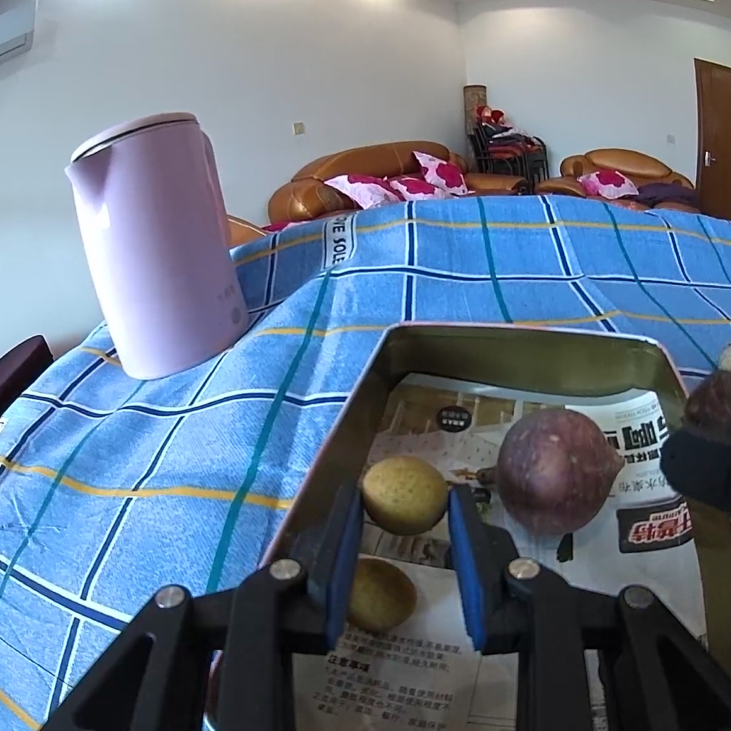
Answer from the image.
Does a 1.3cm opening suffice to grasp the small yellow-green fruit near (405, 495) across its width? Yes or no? No
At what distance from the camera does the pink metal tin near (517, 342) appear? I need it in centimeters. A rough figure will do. ~19cm
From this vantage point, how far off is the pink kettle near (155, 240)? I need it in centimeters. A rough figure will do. ~23cm
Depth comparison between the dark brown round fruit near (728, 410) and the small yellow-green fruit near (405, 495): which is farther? The small yellow-green fruit
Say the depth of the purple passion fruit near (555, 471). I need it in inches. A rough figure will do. ~5in
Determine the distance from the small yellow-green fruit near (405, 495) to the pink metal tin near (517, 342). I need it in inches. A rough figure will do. ~5in
